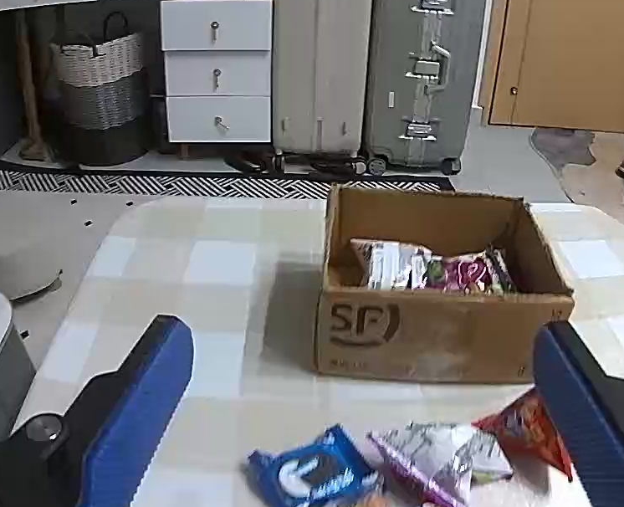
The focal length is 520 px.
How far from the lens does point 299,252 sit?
599 mm

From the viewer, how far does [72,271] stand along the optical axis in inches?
48.78

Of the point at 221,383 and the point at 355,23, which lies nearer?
the point at 221,383

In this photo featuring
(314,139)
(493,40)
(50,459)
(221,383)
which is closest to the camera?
(50,459)

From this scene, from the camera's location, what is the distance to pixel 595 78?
203.7 cm

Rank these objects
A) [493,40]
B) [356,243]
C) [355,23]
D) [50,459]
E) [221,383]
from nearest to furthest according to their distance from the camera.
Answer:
[50,459] → [221,383] → [356,243] → [355,23] → [493,40]

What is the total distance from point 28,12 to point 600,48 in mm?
2402

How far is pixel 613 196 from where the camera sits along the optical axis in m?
1.651

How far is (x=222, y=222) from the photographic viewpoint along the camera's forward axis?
64.6 cm

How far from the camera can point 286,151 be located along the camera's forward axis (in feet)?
5.551

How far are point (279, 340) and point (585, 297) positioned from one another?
344 mm

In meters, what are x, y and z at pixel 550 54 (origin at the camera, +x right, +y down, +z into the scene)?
(1.050, -0.861, 1.973)

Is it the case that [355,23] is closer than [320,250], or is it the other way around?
[320,250]

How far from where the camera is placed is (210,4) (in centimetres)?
139.3

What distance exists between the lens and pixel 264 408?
1.373ft

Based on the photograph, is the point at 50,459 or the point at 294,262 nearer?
the point at 50,459

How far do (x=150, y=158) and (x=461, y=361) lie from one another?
1.576 m

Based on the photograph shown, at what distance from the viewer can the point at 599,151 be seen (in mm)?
1981

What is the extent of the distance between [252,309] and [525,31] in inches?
77.34

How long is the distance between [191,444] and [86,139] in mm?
1536

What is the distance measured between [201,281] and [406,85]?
3.944ft

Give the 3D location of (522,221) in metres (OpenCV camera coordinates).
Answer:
(0.210, -0.029, 0.485)

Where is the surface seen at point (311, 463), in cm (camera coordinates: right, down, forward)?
(-0.3, 15.1, 34.9)
